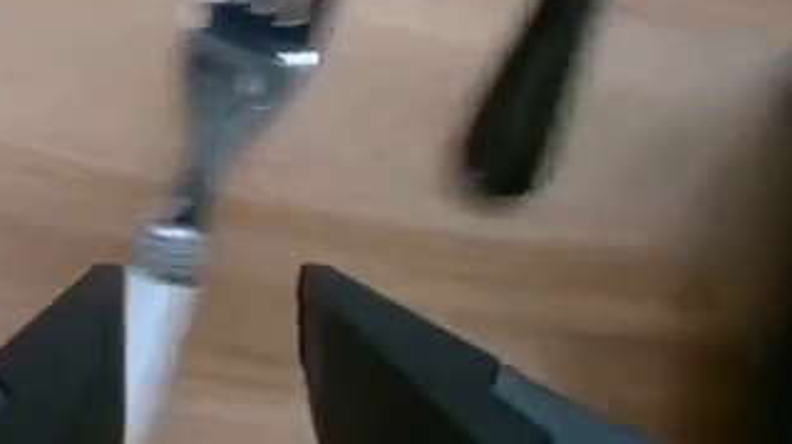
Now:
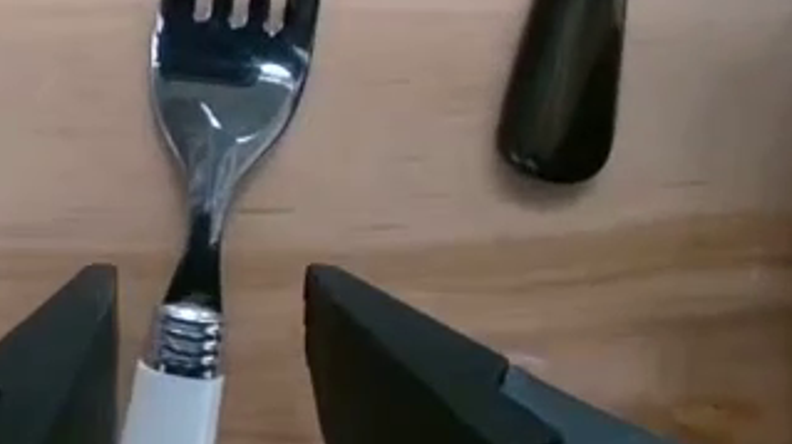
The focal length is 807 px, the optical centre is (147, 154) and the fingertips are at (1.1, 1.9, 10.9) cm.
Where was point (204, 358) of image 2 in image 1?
[188, 271]
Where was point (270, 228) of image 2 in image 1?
[263, 182]
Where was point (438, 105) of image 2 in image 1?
[415, 112]
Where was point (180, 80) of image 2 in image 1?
[211, 43]
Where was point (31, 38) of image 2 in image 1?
out of view
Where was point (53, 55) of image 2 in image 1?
[109, 4]
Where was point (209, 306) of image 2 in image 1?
[199, 230]
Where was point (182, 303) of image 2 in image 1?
[177, 226]
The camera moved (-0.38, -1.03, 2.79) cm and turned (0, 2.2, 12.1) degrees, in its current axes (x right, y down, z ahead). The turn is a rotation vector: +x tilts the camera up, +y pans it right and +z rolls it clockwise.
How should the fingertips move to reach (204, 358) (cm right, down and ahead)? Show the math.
In image 1: (188, 271)
Lens distortion: small
With the camera's turn undone = (188, 271) rotated by (0, -2.2, -12.1) degrees = (181, 263)
Parallax in y = 263 - 358 = -95 px
Pixels from centre = 263 - 154 = 109 px
Depth = (focal length × move down - pixels from centre × move ahead) / parallax = (807 × (-1.03) - 109 × 2.79) / (-95) = (-831.21 - 304.11) / (-95) = -1135.32 / (-95) = 12.0 cm
Right of the camera = (x - centre x) × depth / focal length = (204 - 147) × 12.0 / 807 = 0.8 cm
Down from the camera = (y - centre y) × depth / focal length = (358 - 154) × 12.0 / 807 = 3.0 cm
From the fingertips = (right, down, depth) - fingertips = (0.8, 3.0, 12.0) - (1.1, 1.9, 10.9) = (-0.3, 1.1, 1.1) cm
Would closing now pinch that exact spot? maybe
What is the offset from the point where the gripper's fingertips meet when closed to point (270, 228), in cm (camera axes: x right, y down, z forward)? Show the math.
In image 1: (263, 182)
Lens distortion: small
With the camera's turn undone = (263, 182) rotated by (0, -2.2, -12.1) degrees = (235, 160)
Parallax in y = 160 - 228 = -68 px
Pixels from centre = 160 - 154 = 6 px
Depth = (focal length × move down - pixels from centre × move ahead) / parallax = (807 × (-1.03) - 6 × 2.79) / (-68) = (-831.21 - 16.74) / (-68) = -847.95 / (-68) = 12.5 cm
Right of the camera = (x - centre x) × depth / focal length = (270 - 147) × 12.5 / 807 = 1.9 cm
Down from the camera = (y - centre y) × depth / focal length = (228 - 154) × 12.5 / 807 = 1.1 cm
From the fingertips = (right, down, depth) - fingertips = (1.9, 1.1, 12.5) - (1.1, 1.9, 10.9) = (0.8, -0.8, 1.6) cm
Would closing now pinch that exact spot? no
